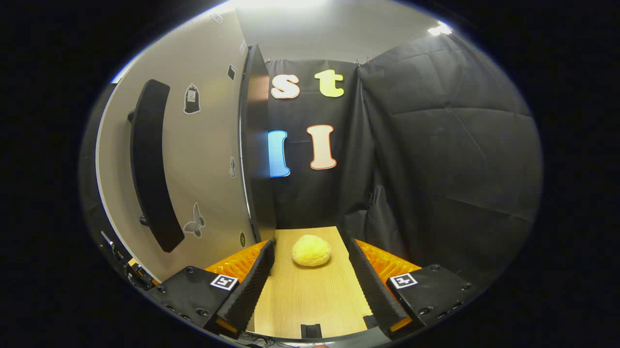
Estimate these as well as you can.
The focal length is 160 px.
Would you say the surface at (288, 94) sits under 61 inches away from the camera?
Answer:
Yes.
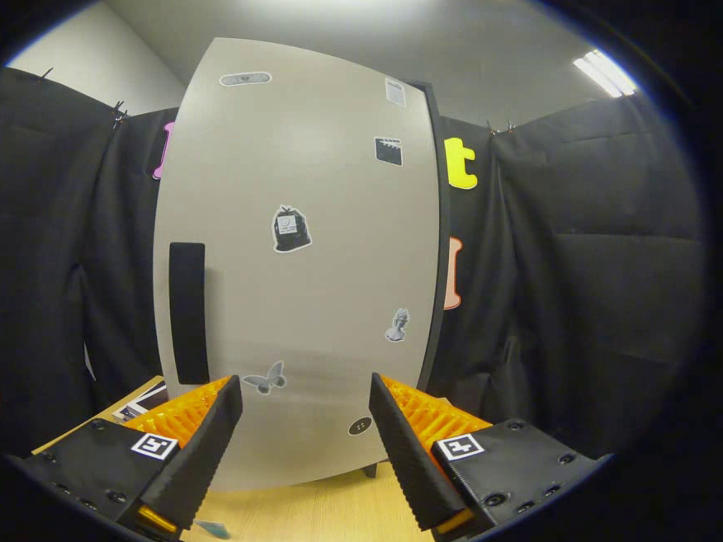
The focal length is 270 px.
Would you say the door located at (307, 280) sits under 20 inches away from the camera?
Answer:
Yes.
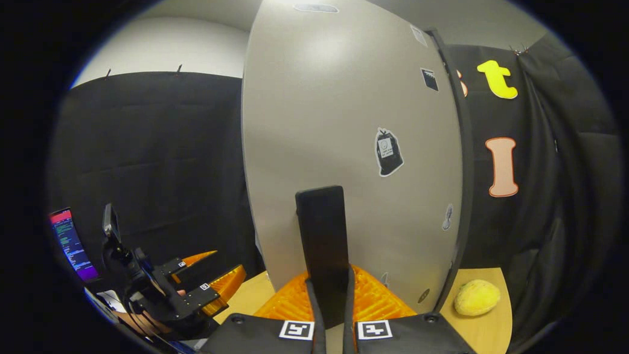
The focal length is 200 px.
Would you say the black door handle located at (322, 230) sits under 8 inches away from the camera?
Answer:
Yes.
